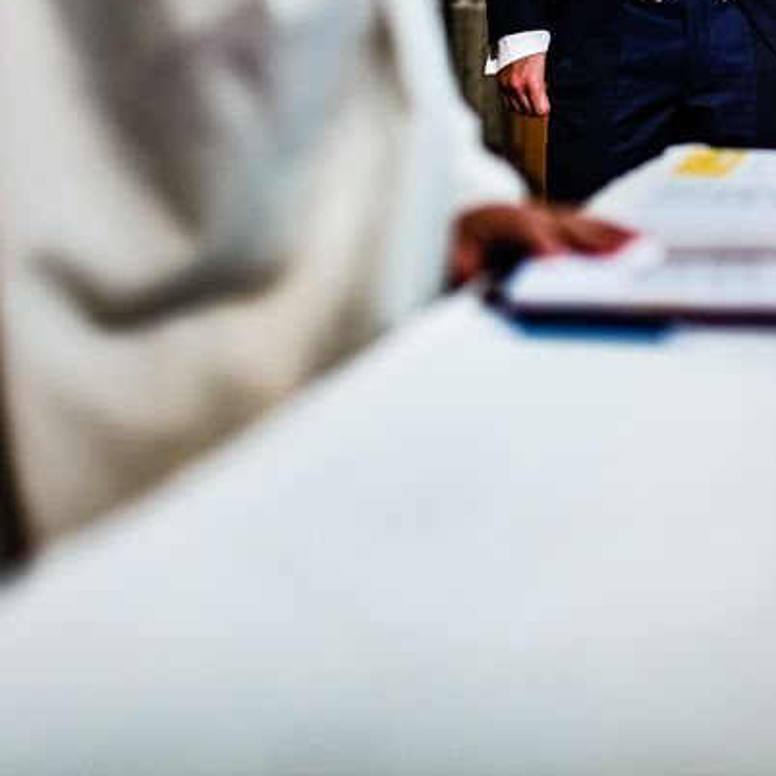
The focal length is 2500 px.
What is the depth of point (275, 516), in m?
1.841
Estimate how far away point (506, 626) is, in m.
1.788
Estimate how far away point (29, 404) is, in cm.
214.6
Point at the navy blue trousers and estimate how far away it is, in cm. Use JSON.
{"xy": [665, 89], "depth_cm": 394.9}
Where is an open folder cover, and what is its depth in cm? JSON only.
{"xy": [732, 290], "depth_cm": 220.7}
